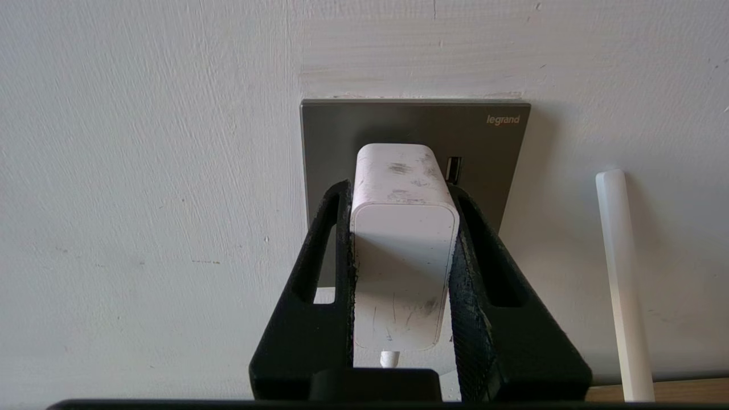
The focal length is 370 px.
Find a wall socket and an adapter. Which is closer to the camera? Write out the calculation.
Wall socket: at (490, 148), depth: about 14.6 cm
Adapter: at (404, 250), depth: about 10.4 cm
Comparison: 10.4 < 14.6
Closer: adapter
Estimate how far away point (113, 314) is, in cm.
19.2
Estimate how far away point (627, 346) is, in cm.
14.5
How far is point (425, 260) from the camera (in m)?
0.106
